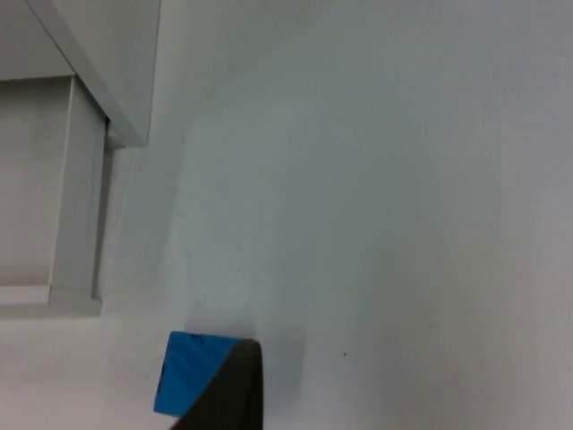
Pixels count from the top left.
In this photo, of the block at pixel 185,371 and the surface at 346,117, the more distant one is the surface at 346,117.
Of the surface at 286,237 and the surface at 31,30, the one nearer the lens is the surface at 31,30.
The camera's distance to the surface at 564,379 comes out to 360 millimeters.
